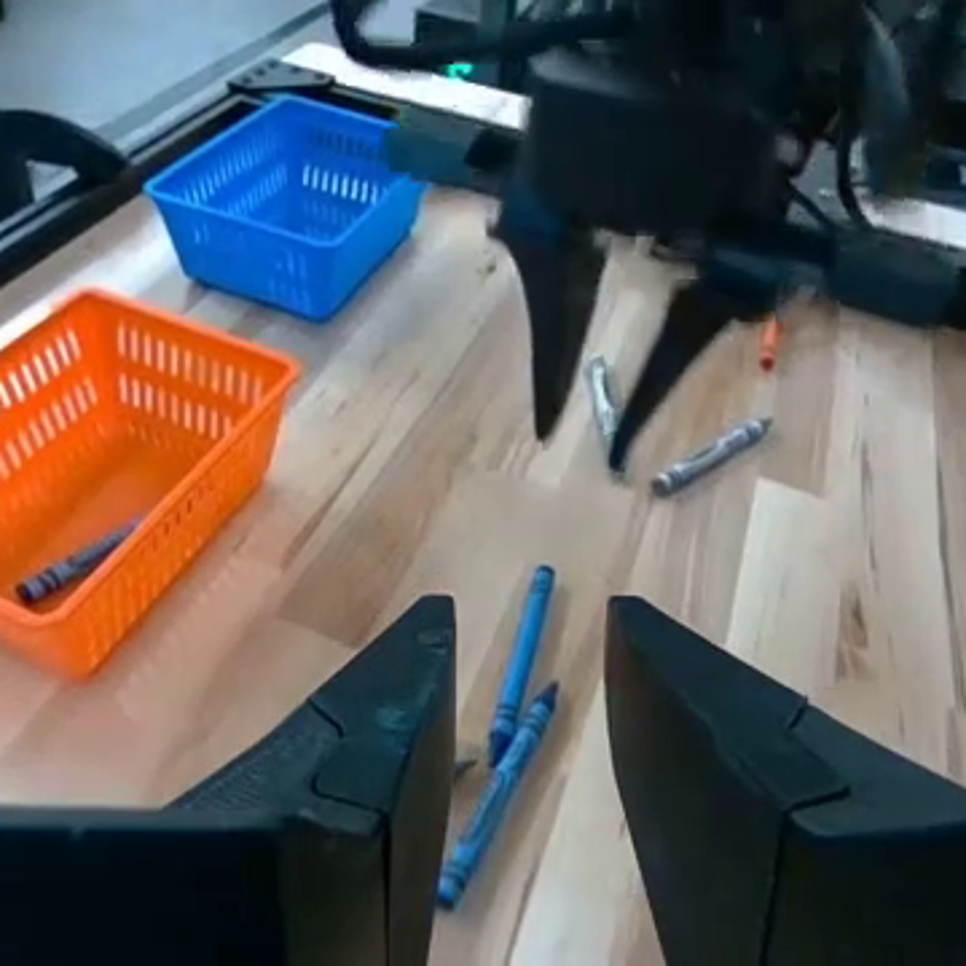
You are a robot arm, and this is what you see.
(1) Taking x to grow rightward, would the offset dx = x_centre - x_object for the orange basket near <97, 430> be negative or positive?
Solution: Positive
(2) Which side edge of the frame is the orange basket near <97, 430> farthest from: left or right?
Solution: Right
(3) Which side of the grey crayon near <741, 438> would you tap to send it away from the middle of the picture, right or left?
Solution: Left
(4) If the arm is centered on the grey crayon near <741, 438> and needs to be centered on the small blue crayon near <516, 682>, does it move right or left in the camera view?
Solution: Left
